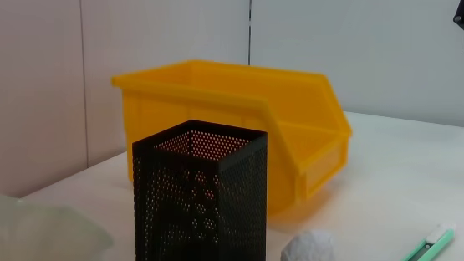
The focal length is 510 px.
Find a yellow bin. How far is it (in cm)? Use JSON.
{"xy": [293, 104], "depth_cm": 56.5}
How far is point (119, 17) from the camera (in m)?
0.628
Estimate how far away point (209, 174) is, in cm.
32.2
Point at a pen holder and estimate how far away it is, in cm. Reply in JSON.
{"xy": [199, 171], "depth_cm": 32.4}
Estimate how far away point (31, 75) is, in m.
0.525
